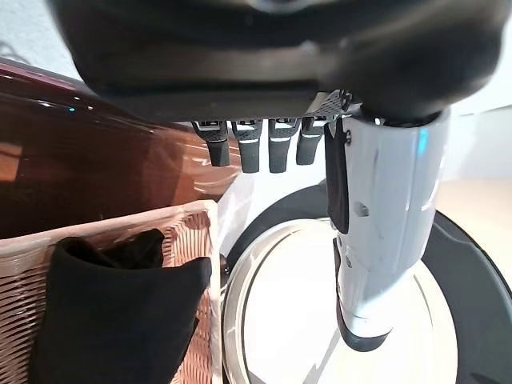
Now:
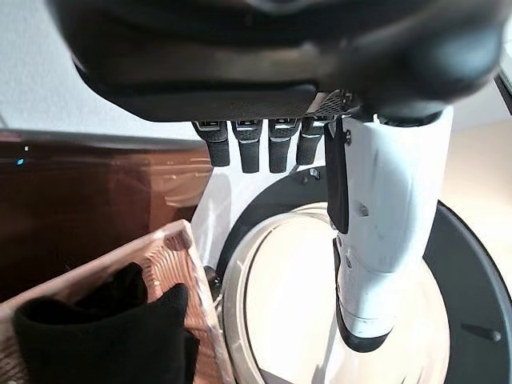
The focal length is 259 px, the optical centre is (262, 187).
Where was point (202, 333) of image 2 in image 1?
[202, 314]
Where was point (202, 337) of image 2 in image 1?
[201, 318]
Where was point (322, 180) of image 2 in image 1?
hidden
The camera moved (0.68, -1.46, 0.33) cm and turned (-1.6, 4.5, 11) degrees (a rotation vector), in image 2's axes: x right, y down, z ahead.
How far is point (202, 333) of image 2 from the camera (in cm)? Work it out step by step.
In image 1: (202, 314)
Lens distortion: small
Without the rotation = (202, 314) rotated by (1.6, -4.5, -11) degrees = (206, 318)
Disparity in y = 318 − 333 = -15 px
Pixels from centre = 318 − 187 = 131 px
Depth = (focal length × move down − pixels from centre × move ahead) / disparity = (259 × (-1.46) − 131 × 0.33) / (-15) = (-378.14 − 43.23) / (-15) = -421.37 / (-15) = 28.1 cm
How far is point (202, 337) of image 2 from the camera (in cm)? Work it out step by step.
In image 1: (201, 318)
Lens distortion: small
Without the rotation = (201, 318) rotated by (1.6, -4.5, -11) degrees = (206, 322)
Disparity in y = 322 − 337 = -15 px
Pixels from centre = 322 − 187 = 135 px
Depth = (focal length × move down − pixels from centre × move ahead) / disparity = (259 × (-1.46) − 135 × 0.33) / (-15) = (-378.14 − 44.55) / (-15) = -422.69 / (-15) = 28.2 cm
